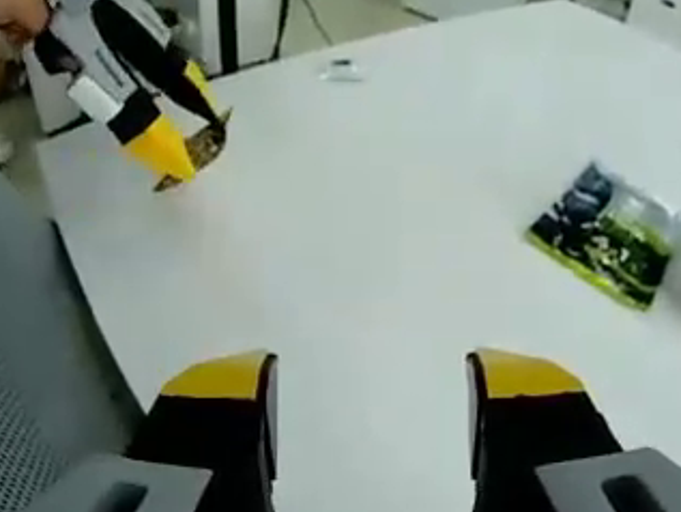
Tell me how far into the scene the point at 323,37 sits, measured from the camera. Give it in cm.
241.3cm

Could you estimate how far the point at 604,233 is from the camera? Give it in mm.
332mm

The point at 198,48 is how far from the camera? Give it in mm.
1856mm

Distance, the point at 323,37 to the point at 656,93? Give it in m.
2.205m

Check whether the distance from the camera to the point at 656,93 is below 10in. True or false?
false

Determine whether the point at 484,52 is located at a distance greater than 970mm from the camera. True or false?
false

